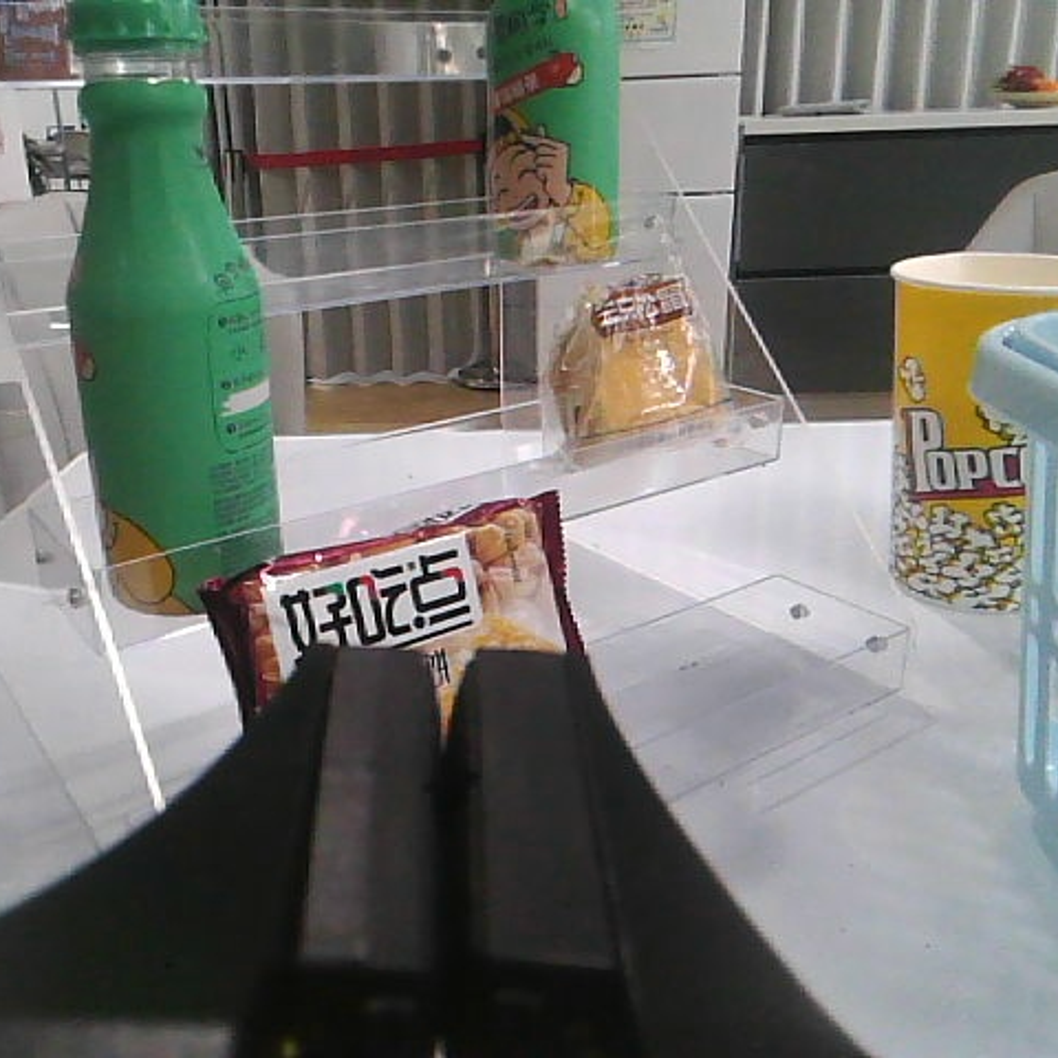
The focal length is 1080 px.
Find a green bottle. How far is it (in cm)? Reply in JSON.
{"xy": [168, 353], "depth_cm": 35.8}
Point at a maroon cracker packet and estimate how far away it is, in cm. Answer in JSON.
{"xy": [406, 605], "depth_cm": 37.5}
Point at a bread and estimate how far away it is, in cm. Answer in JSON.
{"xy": [635, 366], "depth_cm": 50.2}
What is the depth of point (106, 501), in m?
0.38
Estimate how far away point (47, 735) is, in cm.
50.5
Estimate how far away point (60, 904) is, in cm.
6.9
